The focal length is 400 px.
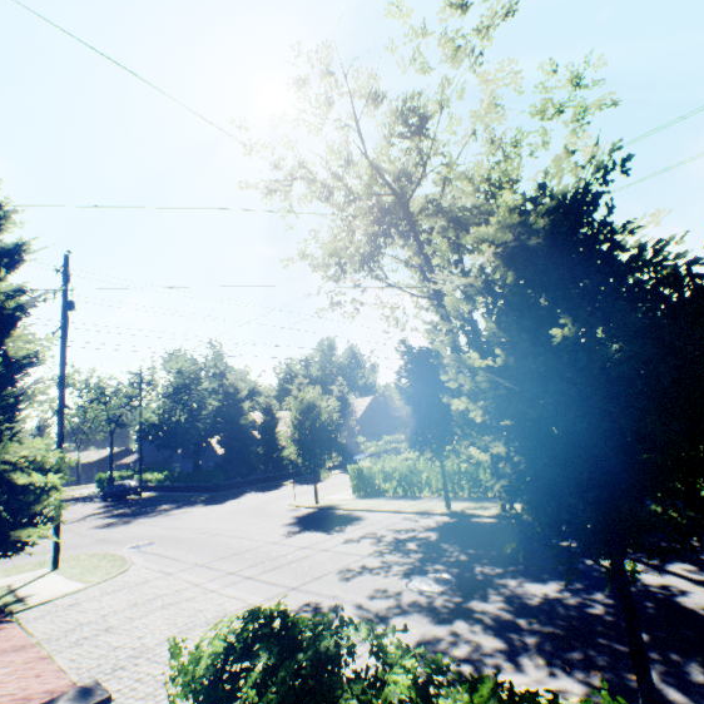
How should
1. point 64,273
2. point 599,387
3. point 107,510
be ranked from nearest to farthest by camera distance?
point 599,387 < point 64,273 < point 107,510

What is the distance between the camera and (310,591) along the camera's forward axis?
362 inches

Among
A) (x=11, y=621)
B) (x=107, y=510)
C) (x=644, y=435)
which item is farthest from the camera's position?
(x=107, y=510)

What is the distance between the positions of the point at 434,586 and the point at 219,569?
259 inches

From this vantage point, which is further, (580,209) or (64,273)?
(64,273)

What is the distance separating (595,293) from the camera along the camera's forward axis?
14.7 ft

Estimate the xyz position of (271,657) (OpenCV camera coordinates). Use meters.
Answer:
(-0.69, 2.62, 3.41)

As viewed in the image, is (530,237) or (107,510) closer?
(530,237)

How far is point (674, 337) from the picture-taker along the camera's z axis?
3.33 metres

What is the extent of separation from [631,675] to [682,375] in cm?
431

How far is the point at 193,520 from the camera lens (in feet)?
69.5

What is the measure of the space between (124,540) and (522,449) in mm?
19575

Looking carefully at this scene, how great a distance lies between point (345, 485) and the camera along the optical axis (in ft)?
96.9

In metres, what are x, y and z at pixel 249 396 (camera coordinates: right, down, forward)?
(-11.15, 4.92, 44.03)

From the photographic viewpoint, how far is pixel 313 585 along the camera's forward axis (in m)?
9.57

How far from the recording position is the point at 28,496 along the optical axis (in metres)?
10.9

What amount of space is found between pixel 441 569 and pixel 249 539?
8.50 meters

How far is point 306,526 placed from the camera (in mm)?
16456

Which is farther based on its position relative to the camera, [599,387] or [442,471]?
[442,471]

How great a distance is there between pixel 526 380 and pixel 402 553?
28.7 feet

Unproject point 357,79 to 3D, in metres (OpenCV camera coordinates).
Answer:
(0.30, -13.20, 19.63)

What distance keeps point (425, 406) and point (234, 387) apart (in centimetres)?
2705

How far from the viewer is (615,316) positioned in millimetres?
3304
